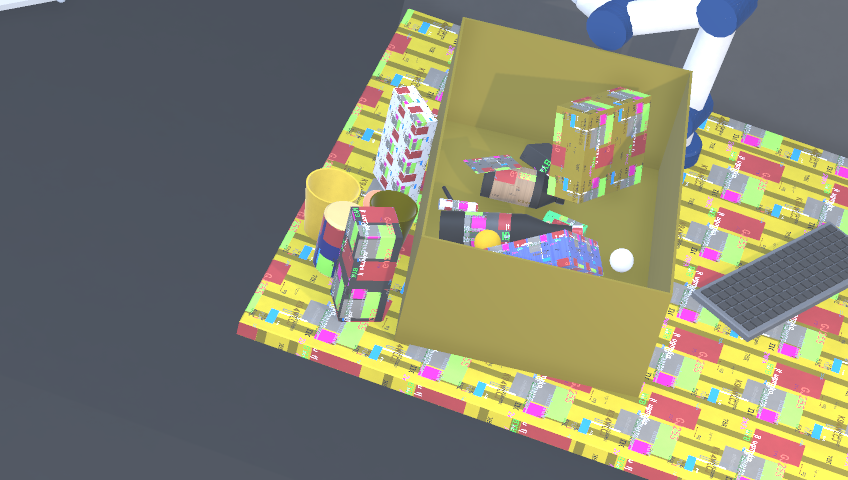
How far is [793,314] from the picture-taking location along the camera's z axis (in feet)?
17.929

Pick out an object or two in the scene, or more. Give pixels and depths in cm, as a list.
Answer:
- keyboard [780, 283]: 550.9 cm
- box [599, 144]: 546.2 cm

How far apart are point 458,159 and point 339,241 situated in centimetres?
42.7

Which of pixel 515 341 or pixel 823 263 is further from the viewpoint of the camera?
pixel 823 263

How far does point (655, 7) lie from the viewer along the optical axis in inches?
218.57

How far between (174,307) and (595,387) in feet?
4.817

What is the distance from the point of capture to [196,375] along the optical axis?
6.352m

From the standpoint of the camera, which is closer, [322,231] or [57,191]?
[322,231]

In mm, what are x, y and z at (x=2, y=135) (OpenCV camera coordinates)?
(-869, -215, 6786)

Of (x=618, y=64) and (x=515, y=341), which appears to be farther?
(x=618, y=64)

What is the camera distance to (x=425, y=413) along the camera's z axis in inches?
252.02

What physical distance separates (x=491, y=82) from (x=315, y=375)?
3.313 feet

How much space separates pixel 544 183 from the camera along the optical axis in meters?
5.512

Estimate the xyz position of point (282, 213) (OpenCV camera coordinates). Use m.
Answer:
(-0.291, -0.055, 6.777)

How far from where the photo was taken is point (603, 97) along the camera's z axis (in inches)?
217.22

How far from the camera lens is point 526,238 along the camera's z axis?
532.0cm

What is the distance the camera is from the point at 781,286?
5.504 m

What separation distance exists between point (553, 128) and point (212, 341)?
1.067m
